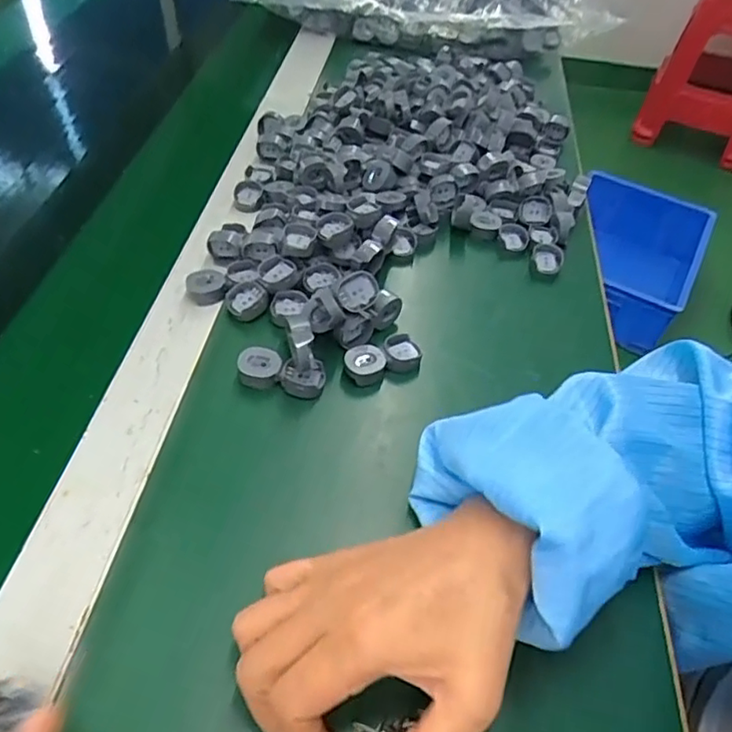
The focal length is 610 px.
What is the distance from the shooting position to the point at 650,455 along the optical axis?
0.314 metres

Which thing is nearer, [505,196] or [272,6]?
[505,196]

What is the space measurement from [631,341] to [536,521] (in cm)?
130.1

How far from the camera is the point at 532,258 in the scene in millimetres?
509

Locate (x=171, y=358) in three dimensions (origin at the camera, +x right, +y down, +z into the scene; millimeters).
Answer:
(-134, -5, 419)

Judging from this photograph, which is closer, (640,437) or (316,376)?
(640,437)

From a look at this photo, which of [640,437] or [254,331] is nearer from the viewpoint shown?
[640,437]

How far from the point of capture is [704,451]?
33.5 cm

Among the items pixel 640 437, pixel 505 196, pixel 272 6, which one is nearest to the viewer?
pixel 640 437

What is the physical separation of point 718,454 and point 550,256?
9.12 inches

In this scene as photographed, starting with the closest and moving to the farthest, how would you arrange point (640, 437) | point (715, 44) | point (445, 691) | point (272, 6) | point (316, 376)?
point (445, 691) → point (640, 437) → point (316, 376) → point (272, 6) → point (715, 44)

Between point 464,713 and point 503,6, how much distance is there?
0.789 m

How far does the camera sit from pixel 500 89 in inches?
25.66

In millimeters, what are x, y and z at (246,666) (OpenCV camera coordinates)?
(-52, 131, 266)

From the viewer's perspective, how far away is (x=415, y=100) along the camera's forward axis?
0.629 metres

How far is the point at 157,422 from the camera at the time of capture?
1.261 feet

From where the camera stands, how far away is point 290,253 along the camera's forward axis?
0.457m

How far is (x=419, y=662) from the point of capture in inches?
9.70

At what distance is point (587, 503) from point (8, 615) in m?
0.283

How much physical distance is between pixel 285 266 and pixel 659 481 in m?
0.286

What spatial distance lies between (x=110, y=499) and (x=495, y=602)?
0.220 metres

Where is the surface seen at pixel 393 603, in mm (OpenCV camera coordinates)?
(12, 98, 252)

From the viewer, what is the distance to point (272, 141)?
56.9cm
